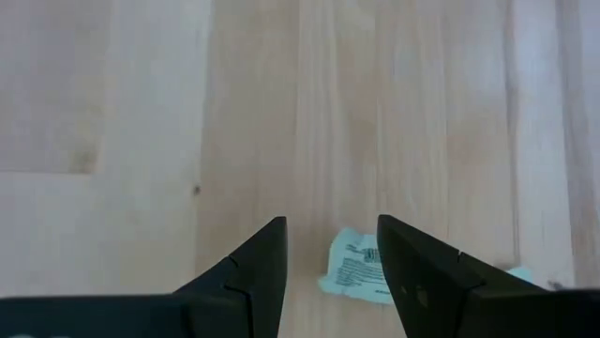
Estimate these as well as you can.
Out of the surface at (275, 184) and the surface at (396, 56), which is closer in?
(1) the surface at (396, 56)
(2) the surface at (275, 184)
2
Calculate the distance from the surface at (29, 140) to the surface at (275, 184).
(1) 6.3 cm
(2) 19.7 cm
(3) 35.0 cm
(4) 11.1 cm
4
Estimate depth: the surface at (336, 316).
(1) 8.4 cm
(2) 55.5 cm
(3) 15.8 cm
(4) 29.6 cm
3
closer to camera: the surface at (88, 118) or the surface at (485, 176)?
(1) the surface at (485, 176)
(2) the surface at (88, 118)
2
